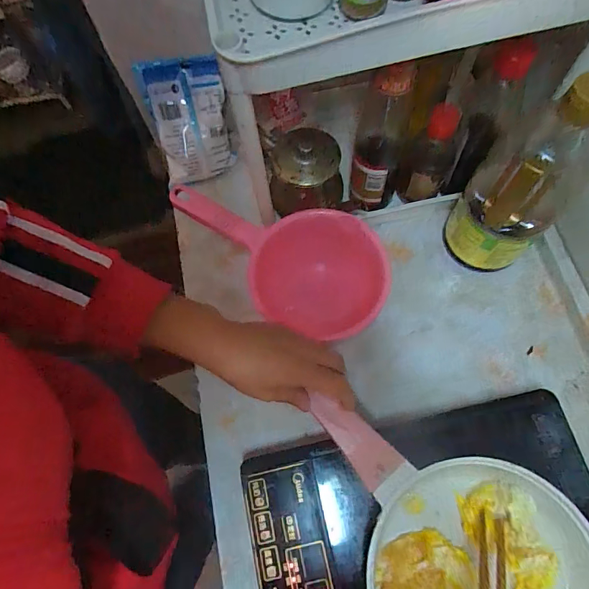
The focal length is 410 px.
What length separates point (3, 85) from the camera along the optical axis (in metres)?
1.491

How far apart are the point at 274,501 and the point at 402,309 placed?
0.273 metres

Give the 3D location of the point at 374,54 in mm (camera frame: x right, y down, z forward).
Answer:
(60, -181, 310)

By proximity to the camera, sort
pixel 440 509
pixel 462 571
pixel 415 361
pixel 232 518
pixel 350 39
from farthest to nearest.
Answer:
pixel 415 361
pixel 232 518
pixel 440 509
pixel 462 571
pixel 350 39

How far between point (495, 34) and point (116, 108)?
56.46 inches

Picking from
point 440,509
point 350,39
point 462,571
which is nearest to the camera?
point 350,39

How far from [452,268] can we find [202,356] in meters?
0.368

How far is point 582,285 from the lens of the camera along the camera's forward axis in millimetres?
499

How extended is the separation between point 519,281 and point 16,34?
1.630 meters

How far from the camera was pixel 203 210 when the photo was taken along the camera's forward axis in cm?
49.2

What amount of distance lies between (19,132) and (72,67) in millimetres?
403

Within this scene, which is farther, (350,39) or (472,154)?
(472,154)

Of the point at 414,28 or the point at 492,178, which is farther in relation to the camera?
the point at 492,178

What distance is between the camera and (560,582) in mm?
366

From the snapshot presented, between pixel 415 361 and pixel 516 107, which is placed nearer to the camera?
pixel 516 107

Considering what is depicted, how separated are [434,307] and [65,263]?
423mm

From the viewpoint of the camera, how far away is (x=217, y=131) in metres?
0.571

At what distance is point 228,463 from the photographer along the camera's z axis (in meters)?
0.486

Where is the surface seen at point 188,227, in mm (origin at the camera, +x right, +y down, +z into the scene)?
(-147, -93, 572)

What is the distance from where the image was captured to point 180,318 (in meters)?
0.316

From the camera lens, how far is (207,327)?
12.82 inches

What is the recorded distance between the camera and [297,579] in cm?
39.5

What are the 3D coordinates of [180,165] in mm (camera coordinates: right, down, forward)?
(-161, -182, 582)
